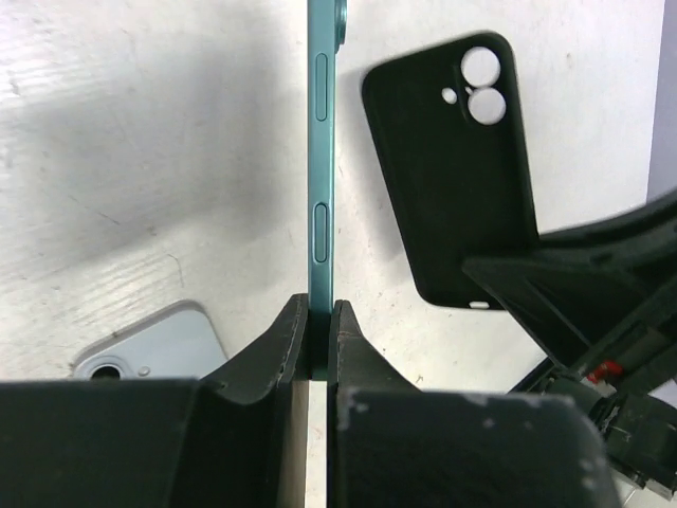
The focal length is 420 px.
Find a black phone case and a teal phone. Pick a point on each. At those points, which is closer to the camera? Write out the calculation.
Black phone case: at (455, 169), depth ≈ 22.3 cm
Teal phone: at (321, 42), depth ≈ 11.2 cm
Depths: 11.2 < 22.3
Answer: teal phone
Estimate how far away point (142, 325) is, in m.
0.219
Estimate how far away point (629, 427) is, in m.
0.400
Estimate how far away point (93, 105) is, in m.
0.183
